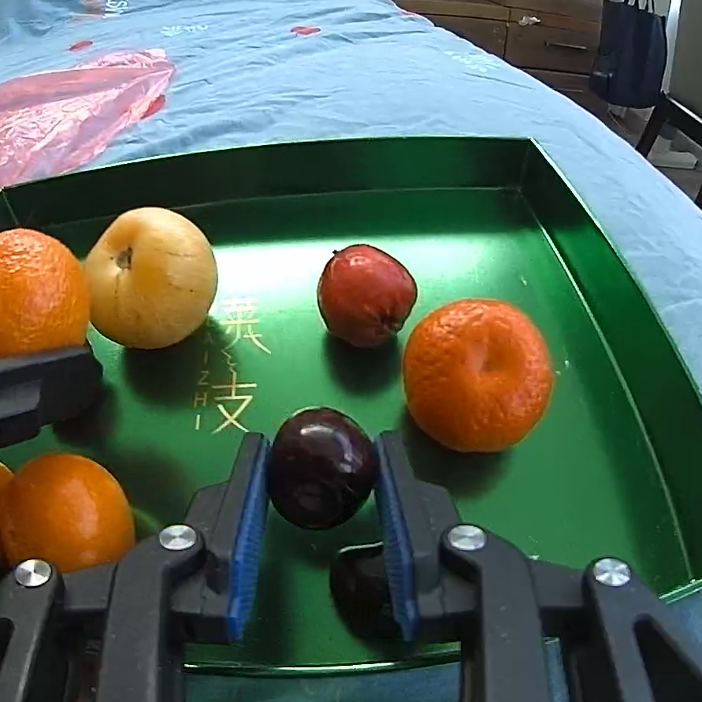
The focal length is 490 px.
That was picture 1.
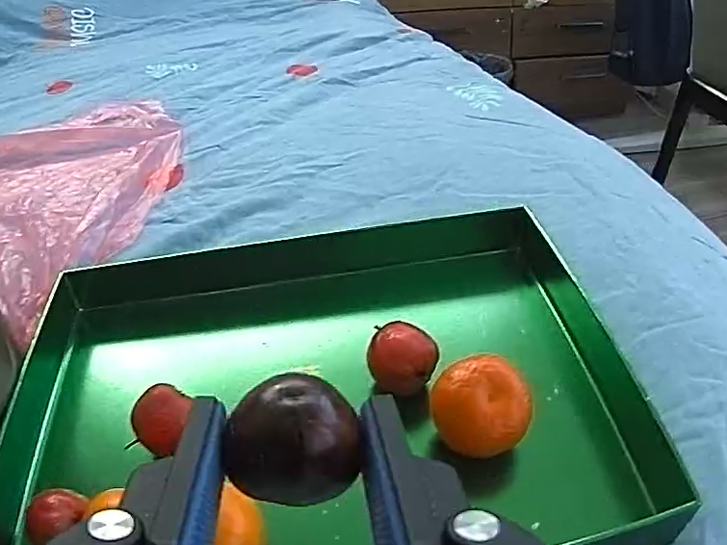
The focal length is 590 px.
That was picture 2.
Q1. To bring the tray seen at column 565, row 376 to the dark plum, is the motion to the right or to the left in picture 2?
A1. left

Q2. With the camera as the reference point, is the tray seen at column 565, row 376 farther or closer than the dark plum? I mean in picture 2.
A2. farther

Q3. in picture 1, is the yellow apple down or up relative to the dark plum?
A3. up

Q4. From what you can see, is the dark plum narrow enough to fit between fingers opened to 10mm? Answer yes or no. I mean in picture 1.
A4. no

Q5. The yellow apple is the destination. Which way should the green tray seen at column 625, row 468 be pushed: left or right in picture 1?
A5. left

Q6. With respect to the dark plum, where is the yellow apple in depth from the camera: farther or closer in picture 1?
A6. farther

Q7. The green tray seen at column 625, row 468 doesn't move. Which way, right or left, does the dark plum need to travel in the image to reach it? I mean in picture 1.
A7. right

